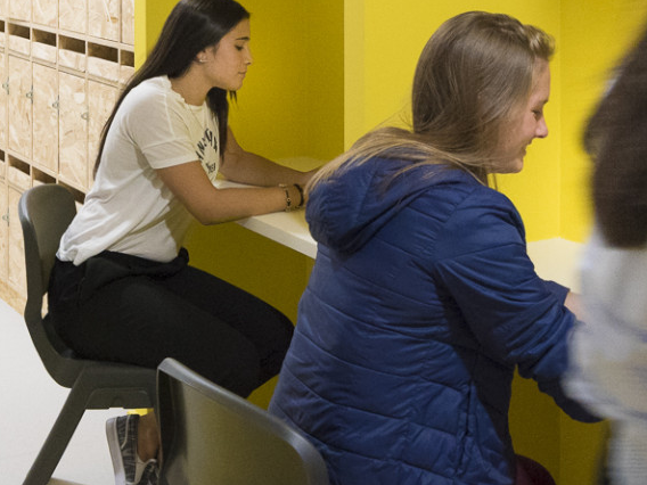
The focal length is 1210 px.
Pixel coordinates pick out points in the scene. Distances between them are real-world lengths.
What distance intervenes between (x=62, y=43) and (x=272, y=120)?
1.39 m

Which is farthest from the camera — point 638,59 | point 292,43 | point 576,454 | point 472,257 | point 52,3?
point 52,3

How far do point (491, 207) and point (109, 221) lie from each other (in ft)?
4.55

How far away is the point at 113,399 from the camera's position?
8.77ft

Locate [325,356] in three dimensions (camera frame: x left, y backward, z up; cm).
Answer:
(0, -168, -16)

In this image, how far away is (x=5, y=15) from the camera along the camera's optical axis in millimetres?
4879

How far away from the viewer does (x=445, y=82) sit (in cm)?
177

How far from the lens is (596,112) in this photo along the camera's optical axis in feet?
2.84

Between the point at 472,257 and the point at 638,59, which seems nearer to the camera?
the point at 638,59

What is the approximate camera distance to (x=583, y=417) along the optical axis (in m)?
1.64

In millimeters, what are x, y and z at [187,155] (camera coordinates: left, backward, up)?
(305, -2711, 196)

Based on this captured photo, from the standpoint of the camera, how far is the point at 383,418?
64.5 inches

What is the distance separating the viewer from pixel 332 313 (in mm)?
1685

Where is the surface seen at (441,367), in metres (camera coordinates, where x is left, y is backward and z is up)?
(-0.16, -1.64, -0.17)

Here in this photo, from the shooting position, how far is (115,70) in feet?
12.6

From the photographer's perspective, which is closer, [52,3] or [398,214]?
[398,214]

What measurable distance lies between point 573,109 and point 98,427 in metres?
1.89

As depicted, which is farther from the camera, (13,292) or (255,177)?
(13,292)

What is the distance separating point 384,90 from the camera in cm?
229

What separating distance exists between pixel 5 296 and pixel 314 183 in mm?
3499

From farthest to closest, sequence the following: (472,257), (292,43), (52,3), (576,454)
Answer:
(52,3) → (292,43) → (576,454) → (472,257)

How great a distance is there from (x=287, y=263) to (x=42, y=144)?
5.30 ft

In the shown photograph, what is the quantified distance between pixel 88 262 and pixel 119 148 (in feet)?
0.89
